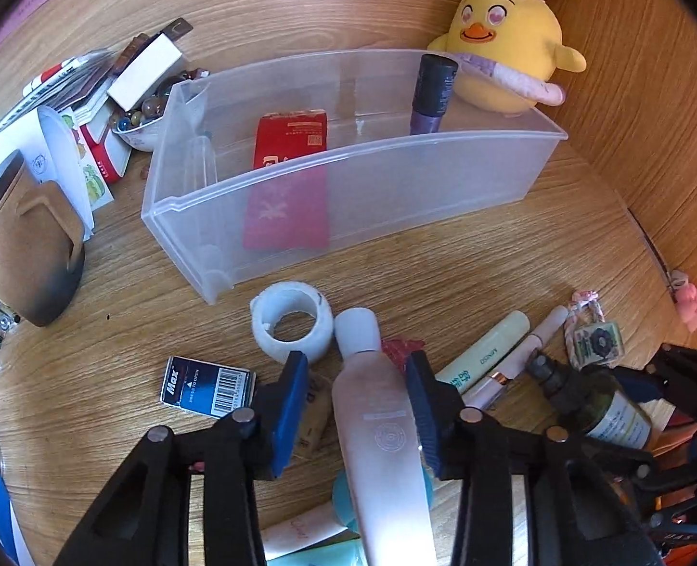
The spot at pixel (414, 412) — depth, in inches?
3.7
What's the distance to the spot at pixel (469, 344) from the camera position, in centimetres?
15.2
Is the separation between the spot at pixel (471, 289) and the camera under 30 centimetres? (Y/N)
Y.
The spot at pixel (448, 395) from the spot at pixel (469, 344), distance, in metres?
0.077
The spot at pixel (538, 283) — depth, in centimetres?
17.3
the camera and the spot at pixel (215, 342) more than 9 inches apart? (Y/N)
N.
